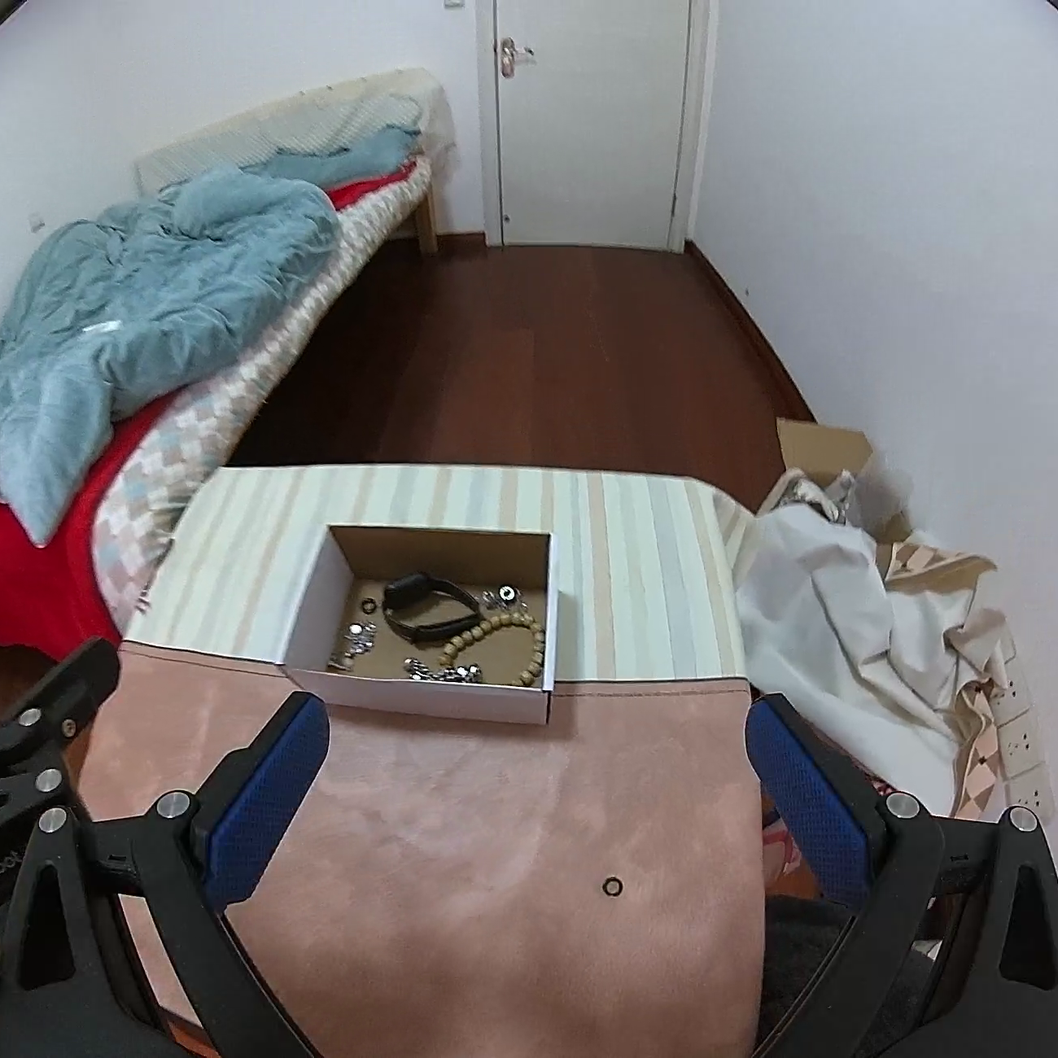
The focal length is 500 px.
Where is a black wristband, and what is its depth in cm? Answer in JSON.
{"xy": [410, 589], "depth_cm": 38.4}
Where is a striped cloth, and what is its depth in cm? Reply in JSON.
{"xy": [645, 560], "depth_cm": 43.2}
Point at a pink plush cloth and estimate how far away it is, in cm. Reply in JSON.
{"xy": [428, 909], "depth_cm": 26.5}
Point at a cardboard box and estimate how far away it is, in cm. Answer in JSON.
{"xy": [360, 560], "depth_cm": 39.7}
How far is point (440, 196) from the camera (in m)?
1.827
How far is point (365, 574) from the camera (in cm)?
41.2
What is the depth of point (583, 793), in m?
0.316
